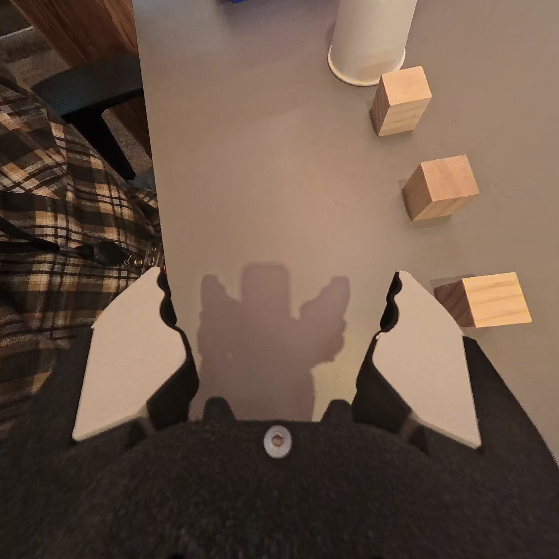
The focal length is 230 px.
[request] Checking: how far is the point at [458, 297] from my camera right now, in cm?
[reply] ~19.1 cm
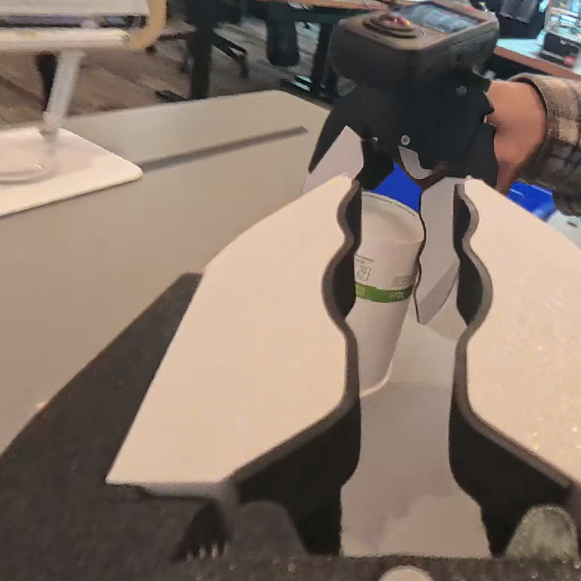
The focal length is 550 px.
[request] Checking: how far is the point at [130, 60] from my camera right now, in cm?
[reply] ~354.6 cm
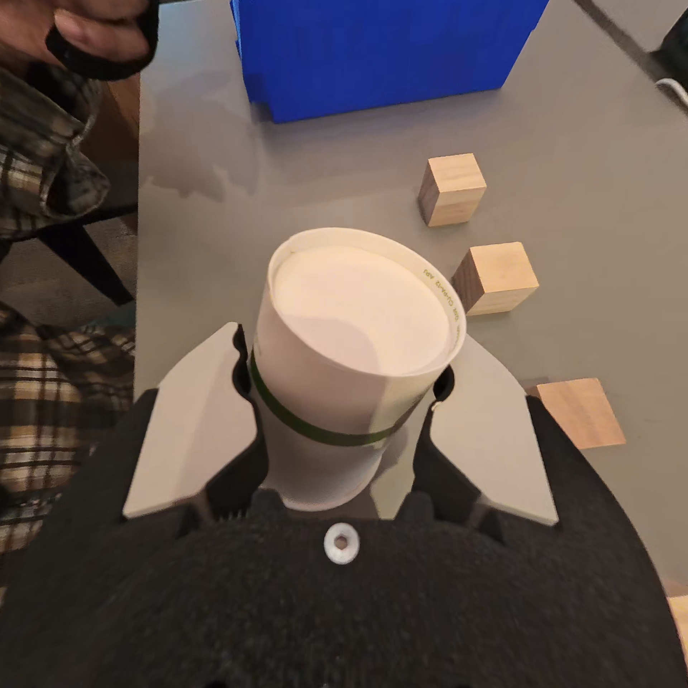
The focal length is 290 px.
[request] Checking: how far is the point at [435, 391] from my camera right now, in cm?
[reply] ~10.5 cm
